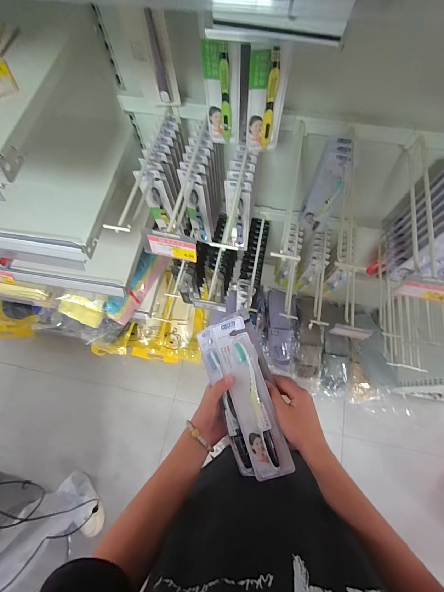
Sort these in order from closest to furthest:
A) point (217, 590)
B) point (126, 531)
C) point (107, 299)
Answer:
point (217, 590), point (126, 531), point (107, 299)

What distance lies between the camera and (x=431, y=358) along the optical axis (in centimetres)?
88.7

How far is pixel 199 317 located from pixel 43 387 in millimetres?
1013

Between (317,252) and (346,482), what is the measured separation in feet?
1.715

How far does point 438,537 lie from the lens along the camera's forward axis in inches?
47.44

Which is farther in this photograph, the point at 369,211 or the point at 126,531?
the point at 369,211

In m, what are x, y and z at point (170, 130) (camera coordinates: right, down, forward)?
(-0.093, -0.301, 0.508)

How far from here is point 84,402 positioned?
1.568 metres

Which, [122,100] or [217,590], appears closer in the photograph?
[217,590]

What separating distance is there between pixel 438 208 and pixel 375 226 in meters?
0.256

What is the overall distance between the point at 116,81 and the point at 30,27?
14.7 cm

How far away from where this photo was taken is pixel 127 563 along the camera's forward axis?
1.126 feet

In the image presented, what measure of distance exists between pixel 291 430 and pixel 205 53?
490mm

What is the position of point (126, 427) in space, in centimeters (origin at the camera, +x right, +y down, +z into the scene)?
(-43.6, 59.7, 127.3)

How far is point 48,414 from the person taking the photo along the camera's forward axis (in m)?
1.544

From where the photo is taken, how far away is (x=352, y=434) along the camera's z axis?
1311 mm

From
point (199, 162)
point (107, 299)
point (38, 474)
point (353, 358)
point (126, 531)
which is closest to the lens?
point (126, 531)

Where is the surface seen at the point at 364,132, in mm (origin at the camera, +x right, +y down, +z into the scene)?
(248, -283, 486)

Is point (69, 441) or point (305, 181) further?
point (69, 441)

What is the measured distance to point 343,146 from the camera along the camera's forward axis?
488mm

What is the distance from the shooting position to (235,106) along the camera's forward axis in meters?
0.365

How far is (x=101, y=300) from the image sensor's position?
777 millimetres

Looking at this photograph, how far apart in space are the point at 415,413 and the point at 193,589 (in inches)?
54.92
